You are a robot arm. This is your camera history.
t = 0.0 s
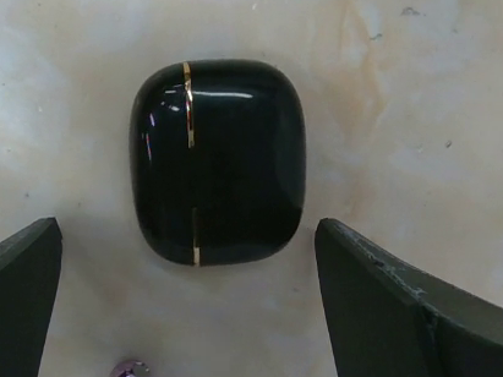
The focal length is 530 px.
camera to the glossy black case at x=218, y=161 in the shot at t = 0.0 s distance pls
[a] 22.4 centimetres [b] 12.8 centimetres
[b]
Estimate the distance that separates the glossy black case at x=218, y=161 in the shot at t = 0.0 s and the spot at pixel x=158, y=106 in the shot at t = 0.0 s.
1.9 centimetres
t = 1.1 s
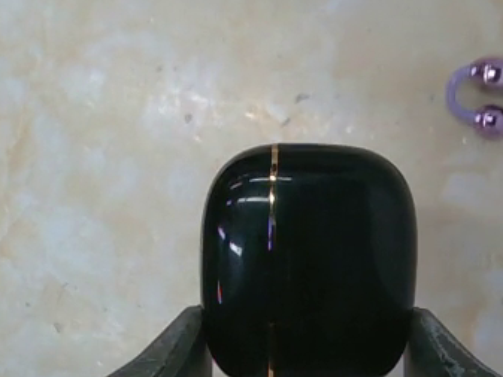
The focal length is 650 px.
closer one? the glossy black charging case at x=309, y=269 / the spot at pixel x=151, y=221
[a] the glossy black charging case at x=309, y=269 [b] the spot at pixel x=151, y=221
[a]
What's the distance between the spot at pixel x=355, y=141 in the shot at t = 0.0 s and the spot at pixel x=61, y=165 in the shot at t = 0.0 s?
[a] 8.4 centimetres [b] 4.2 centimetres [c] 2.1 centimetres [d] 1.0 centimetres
[a]
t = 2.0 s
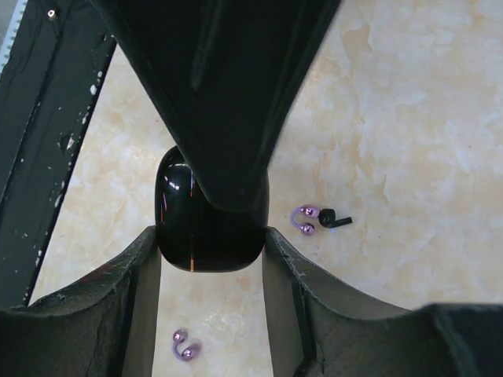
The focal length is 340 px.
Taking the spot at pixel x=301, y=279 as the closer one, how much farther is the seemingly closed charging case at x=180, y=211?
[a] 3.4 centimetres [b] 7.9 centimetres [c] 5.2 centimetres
[a]
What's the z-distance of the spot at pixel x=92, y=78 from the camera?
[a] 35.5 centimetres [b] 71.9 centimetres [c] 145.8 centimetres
[a]
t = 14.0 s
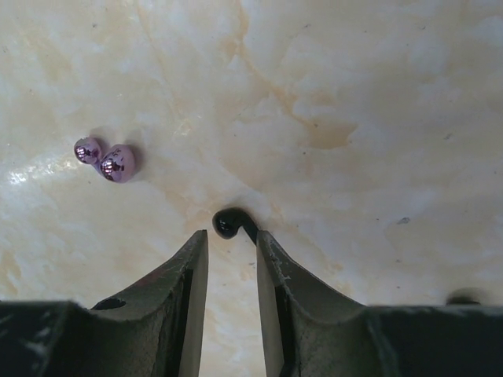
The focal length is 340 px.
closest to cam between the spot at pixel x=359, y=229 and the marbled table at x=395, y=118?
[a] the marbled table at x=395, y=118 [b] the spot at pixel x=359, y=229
[a]
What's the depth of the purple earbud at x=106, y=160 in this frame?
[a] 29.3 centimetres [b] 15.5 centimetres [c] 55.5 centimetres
[b]
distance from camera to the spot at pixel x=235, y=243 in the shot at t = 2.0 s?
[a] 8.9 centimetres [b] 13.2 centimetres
[b]
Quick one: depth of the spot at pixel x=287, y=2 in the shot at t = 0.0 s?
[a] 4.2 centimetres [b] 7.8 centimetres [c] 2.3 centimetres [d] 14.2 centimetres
[d]
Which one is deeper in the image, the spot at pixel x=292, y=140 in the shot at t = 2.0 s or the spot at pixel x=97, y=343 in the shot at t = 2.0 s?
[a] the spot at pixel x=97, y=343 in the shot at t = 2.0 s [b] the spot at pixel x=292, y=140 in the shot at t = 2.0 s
[b]
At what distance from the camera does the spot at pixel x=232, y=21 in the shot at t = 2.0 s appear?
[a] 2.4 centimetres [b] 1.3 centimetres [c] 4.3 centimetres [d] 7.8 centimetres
[d]
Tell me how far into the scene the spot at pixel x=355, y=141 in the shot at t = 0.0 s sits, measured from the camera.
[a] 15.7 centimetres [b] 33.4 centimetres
[a]
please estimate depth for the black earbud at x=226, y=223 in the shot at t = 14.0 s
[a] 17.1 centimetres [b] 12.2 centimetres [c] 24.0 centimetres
[a]
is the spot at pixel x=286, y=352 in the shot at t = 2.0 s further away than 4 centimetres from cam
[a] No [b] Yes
[b]
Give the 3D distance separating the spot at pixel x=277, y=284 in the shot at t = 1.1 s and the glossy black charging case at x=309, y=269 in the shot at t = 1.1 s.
0.7 centimetres
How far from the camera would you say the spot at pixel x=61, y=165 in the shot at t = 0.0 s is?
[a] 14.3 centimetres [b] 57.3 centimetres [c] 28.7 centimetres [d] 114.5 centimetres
[a]
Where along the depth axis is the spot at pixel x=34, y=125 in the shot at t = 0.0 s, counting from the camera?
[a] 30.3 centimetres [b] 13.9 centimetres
[b]
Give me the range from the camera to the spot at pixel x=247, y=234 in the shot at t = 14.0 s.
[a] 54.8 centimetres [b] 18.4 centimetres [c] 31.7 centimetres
[b]
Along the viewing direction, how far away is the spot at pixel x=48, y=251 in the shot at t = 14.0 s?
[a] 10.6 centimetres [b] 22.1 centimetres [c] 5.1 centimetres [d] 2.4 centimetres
[b]
